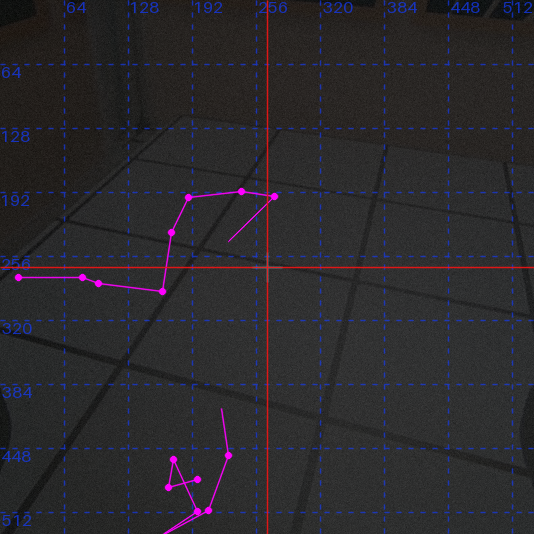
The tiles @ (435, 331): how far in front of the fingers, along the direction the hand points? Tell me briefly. The tiles @ (435, 331) is 6.3 in ahead.
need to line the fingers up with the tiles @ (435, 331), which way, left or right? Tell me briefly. Right, judging by the image.
